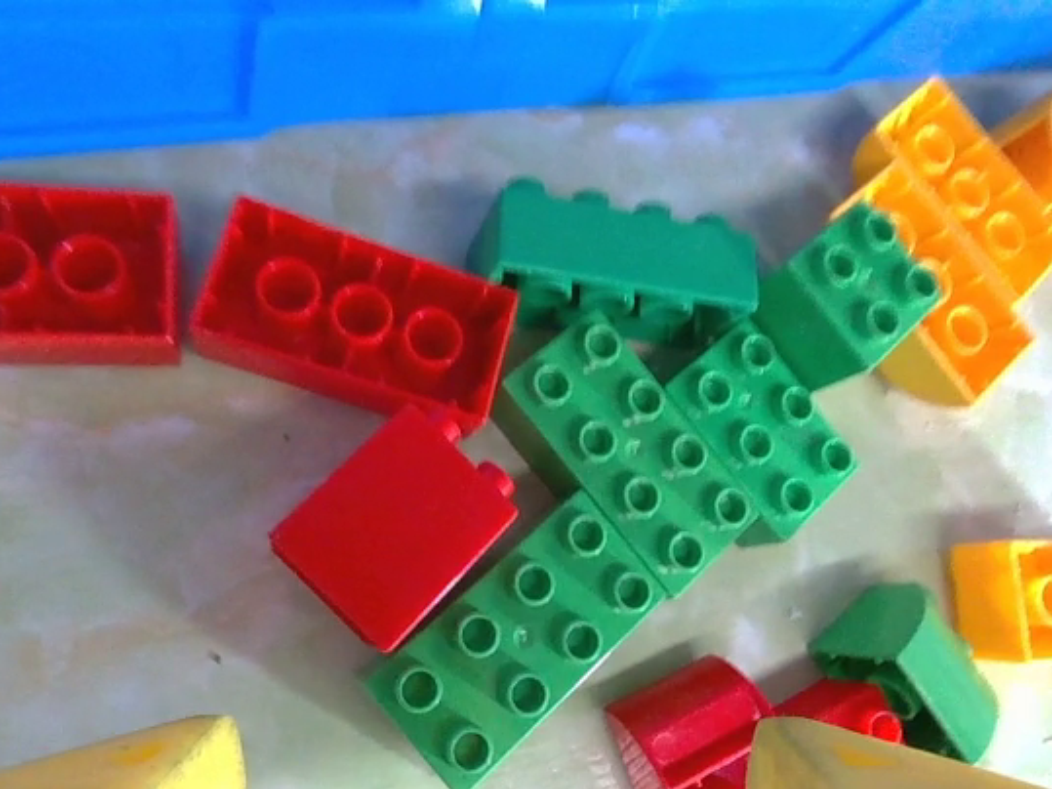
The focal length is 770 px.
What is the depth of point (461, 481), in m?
0.153
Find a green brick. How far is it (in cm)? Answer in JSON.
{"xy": [516, 647], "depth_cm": 16.2}
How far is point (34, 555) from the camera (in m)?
0.159
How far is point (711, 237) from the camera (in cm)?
17.9
